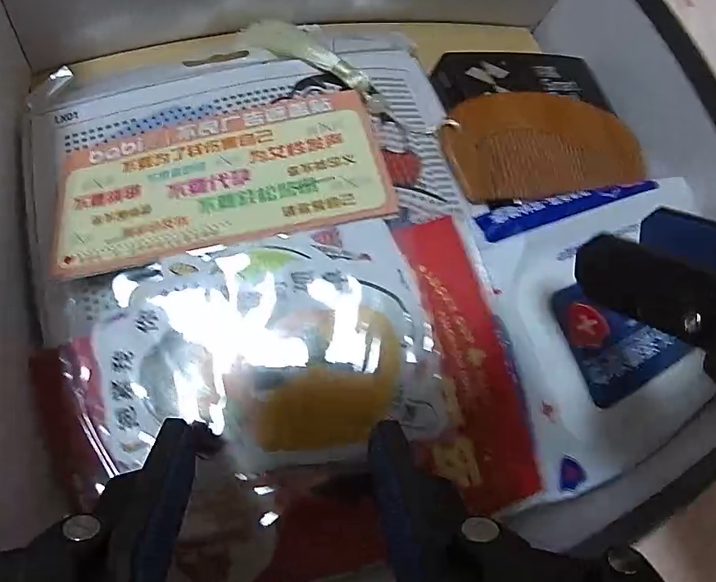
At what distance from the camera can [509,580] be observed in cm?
6.5

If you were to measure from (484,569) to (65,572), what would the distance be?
64 millimetres

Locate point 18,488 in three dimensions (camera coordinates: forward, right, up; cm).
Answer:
(9.2, -7.9, -4.7)

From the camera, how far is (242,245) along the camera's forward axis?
149 millimetres

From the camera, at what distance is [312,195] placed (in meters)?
0.15

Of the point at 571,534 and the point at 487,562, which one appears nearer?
the point at 487,562

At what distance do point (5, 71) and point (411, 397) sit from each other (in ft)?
0.59

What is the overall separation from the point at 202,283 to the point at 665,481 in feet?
0.50

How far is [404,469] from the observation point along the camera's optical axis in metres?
0.10

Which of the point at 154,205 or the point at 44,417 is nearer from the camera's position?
the point at 44,417

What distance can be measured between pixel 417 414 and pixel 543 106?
0.514ft

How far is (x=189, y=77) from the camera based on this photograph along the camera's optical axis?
0.18m

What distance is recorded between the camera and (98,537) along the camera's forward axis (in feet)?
0.21

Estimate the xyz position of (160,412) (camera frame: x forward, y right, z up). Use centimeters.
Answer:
(13.1, -5.5, -3.5)

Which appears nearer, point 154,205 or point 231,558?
point 231,558

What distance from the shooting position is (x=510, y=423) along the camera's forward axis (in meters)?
0.14

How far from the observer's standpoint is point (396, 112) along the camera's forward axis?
0.20 m
